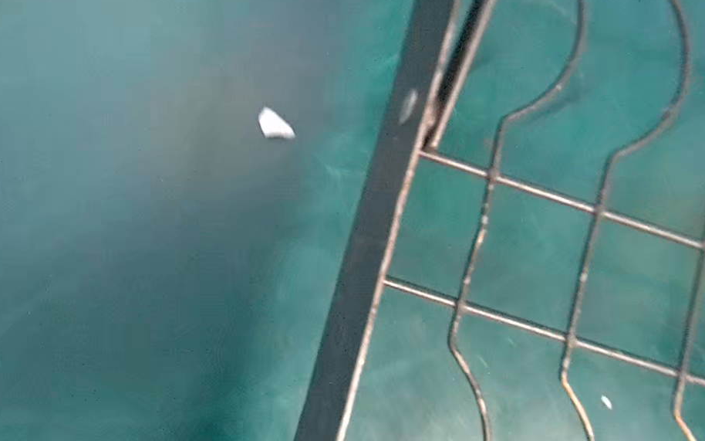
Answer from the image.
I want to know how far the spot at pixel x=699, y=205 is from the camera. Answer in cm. 19 centimeters, roughly.
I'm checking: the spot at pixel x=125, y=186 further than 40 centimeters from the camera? no
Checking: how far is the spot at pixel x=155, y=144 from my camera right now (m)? 0.16 meters or so.
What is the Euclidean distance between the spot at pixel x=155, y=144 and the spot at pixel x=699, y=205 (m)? Around 0.18 meters.
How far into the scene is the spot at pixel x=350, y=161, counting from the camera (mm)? I'd estimate 171 millimeters.
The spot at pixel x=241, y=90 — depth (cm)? Estimated at 17 centimeters.
